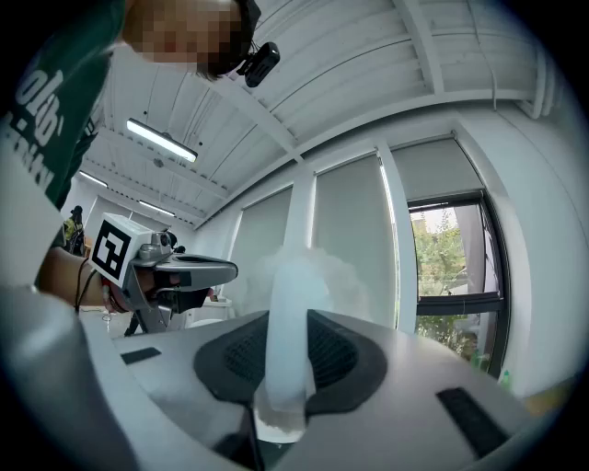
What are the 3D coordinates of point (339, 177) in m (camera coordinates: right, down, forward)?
(0.496, -0.702, 1.449)

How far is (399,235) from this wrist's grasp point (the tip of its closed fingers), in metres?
0.902

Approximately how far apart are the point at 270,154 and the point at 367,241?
174.7 centimetres

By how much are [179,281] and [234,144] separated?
7.225 feet

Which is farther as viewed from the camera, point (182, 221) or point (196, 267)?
point (182, 221)

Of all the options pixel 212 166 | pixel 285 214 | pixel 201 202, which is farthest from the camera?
pixel 201 202

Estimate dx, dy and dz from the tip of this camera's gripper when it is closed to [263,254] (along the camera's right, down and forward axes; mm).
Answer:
(-407, 144, 1709)

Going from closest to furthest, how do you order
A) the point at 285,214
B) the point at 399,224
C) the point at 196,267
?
the point at 196,267 < the point at 399,224 < the point at 285,214

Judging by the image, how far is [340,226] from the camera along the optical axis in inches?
49.37

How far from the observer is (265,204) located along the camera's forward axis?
2224mm

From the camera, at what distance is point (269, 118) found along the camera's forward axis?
1.254 m

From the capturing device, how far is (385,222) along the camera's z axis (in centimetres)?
99.0

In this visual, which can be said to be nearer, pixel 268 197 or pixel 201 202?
pixel 268 197

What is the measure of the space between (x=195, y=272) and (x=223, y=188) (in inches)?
121.13

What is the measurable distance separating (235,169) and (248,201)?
607 millimetres

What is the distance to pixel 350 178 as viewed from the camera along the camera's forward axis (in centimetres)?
134.9

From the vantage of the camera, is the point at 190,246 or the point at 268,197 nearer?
the point at 268,197

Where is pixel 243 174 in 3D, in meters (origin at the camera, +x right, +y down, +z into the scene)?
(-0.909, -1.153, 2.248)

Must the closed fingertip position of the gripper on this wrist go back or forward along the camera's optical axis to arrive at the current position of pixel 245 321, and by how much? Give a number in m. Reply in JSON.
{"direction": "back", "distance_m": 0.024}

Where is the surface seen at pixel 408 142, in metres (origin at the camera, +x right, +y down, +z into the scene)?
(1.121, -0.967, 0.984)

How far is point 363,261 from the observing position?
39.97 inches

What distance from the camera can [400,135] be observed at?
96.5 centimetres

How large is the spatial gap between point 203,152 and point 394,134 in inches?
100.10

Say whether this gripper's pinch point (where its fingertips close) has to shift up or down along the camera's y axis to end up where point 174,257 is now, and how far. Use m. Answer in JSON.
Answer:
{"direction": "up", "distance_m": 0.027}

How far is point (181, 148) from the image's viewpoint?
51.40 inches

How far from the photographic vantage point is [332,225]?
1308 millimetres

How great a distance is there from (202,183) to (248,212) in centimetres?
110.2
